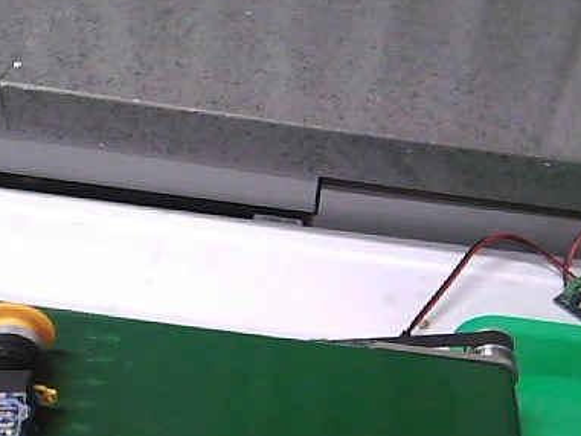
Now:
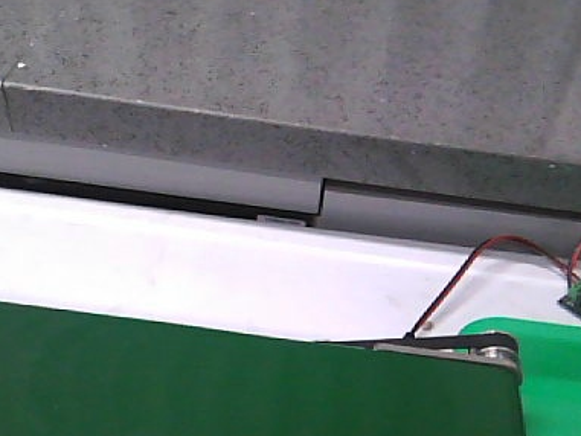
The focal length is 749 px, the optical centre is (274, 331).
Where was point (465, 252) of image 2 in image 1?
[461, 250]
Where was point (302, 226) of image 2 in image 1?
[299, 225]
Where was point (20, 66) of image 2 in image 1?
[16, 65]
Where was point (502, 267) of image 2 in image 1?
[498, 266]
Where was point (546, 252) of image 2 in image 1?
[542, 250]
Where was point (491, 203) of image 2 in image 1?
[487, 202]
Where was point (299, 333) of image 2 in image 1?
[297, 332]
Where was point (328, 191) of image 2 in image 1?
[324, 190]
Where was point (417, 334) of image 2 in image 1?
[413, 332]
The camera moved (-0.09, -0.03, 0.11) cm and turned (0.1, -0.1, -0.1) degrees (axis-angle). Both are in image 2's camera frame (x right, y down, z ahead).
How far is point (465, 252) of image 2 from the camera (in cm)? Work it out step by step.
Match in image 1: (461, 250)
Lens distortion: small
With the camera's turn undone = (461, 250) rotated by (-0.1, 0.1, 0.1) degrees = (462, 252)
Shift in x = 462 - 465 = -3 px, too small to triangulate
Depth ~ 57.0 cm
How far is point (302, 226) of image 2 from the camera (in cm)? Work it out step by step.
Match in image 1: (299, 225)
Lens distortion: small
With the camera's turn undone = (299, 225) rotated by (-0.1, 0.1, 0.1) degrees = (300, 226)
Shift in x = 300 - 302 = -2 px, too small to triangulate
Depth ~ 57.8 cm
